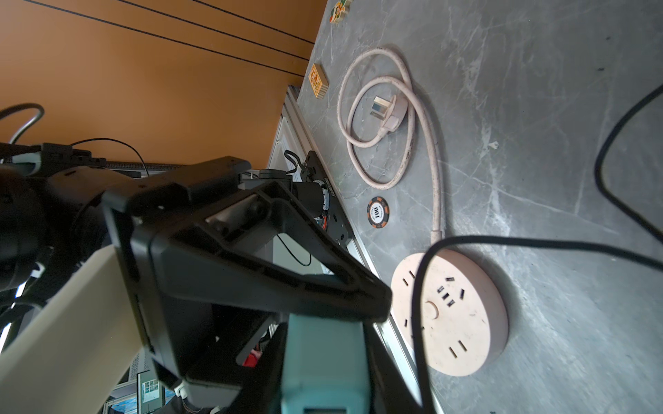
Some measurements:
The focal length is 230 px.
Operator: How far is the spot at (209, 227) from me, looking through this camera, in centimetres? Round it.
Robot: about 8 centimetres
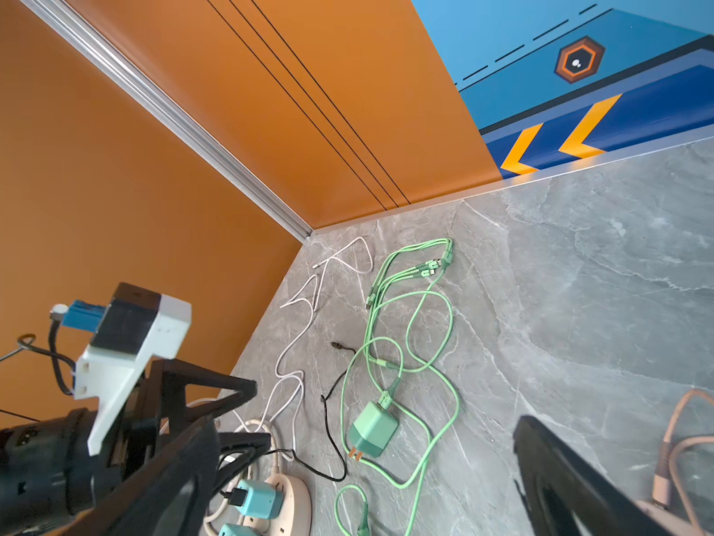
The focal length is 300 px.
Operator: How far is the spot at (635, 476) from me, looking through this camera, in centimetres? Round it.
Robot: about 21 centimetres
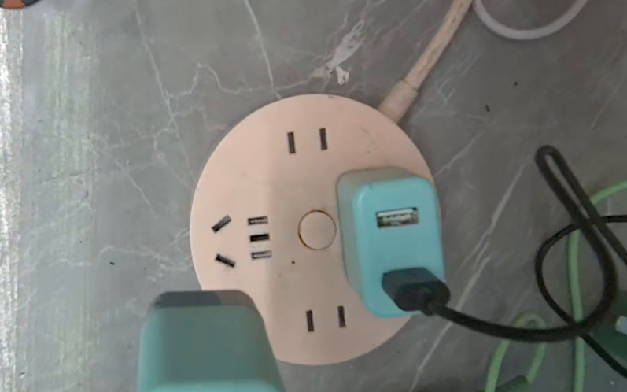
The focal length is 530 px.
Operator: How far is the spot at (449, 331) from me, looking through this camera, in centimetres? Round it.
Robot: about 26 centimetres
